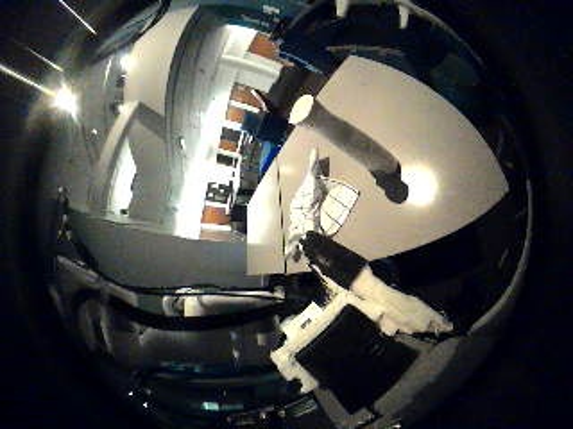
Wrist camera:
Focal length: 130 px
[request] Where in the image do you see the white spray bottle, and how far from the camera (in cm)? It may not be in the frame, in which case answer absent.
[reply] absent
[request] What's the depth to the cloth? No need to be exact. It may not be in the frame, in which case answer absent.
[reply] Approx. 51 cm.
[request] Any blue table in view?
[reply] No.
